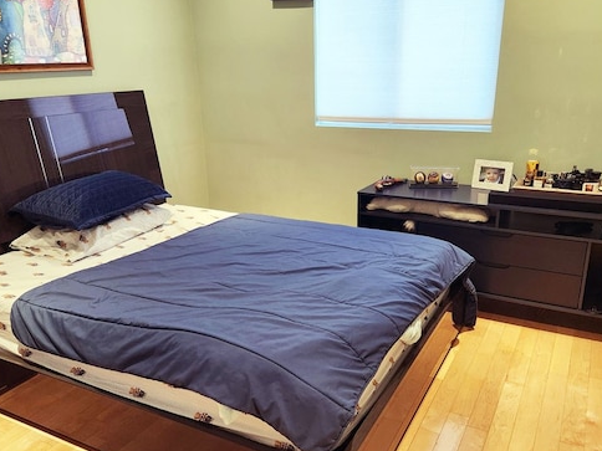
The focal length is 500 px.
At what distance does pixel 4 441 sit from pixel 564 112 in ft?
10.5

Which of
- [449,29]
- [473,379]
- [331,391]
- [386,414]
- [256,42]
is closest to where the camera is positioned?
[331,391]

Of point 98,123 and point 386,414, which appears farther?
point 98,123

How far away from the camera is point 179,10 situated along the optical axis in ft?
12.2

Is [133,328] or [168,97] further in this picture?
[168,97]

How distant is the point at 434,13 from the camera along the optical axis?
10.0ft

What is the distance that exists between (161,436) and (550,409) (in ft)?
5.27

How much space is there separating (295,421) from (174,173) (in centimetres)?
286

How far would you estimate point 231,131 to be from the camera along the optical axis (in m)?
3.95

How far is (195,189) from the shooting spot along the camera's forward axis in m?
4.08

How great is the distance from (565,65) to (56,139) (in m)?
2.88

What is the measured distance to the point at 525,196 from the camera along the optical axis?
269 centimetres

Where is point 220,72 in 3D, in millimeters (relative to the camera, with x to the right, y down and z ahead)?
(-610, -1167, 3863)

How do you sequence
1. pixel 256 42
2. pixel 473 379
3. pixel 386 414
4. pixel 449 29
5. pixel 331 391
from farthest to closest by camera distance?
pixel 256 42, pixel 449 29, pixel 473 379, pixel 386 414, pixel 331 391

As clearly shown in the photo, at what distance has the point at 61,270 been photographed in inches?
89.2

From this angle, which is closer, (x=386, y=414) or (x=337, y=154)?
(x=386, y=414)

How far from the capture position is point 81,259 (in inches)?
93.3

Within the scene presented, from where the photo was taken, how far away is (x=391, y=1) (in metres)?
3.17

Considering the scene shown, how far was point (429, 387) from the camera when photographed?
2251 mm

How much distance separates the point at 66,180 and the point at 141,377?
1696 mm

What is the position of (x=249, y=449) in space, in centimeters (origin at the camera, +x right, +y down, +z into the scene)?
(-15, 67, 146)

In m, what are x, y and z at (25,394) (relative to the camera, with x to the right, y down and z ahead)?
(-1.10, 0.68, 2.01)

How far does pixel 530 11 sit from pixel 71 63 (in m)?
2.66
